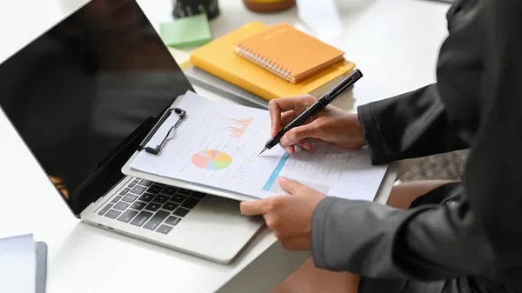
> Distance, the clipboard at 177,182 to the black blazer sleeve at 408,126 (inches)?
10.5
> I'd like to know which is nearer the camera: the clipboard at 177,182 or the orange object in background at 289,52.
clipboard
